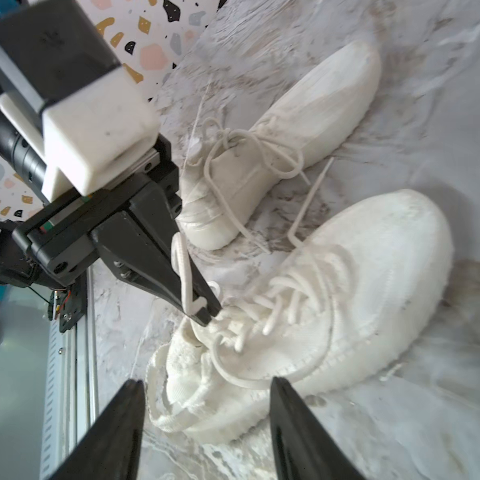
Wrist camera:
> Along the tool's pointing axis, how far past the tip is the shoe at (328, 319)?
2.7 in.
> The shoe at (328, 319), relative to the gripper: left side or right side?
Right.
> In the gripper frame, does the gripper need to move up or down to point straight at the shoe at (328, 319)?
Down.
